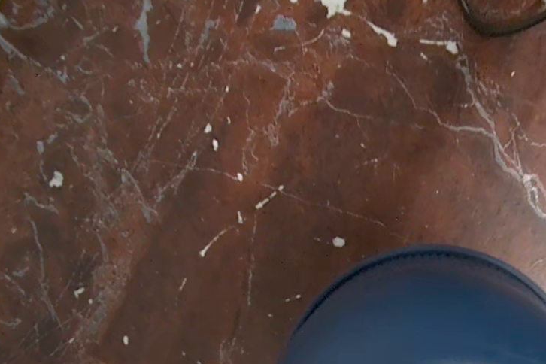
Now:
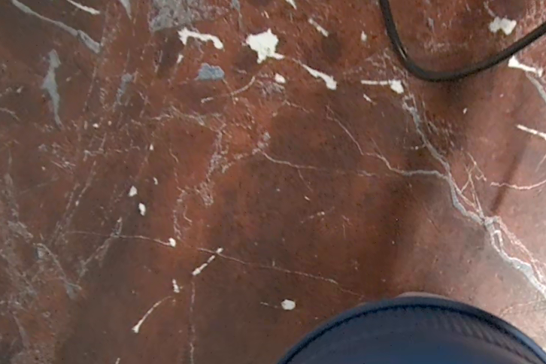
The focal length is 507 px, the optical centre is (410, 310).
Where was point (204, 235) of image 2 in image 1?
[269, 173]
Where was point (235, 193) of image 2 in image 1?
[298, 136]
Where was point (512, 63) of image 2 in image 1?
out of view
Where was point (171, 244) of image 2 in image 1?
[239, 178]
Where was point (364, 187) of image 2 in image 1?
[415, 139]
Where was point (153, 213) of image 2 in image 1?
[225, 150]
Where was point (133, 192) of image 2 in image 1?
[208, 128]
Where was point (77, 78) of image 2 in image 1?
[165, 21]
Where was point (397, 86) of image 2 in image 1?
[452, 46]
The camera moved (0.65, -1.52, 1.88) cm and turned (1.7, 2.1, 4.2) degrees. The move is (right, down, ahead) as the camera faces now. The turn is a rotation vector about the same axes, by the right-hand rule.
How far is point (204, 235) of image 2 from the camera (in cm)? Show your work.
In image 1: (269, 173)
Lens distortion: small, but non-square pixels can throw off triangulation
Estimated depth ≈ 17.9 cm
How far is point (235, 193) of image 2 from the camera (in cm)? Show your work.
In image 1: (298, 136)
Lens distortion: small, but non-square pixels can throw off triangulation
Estimated depth ≈ 17.8 cm
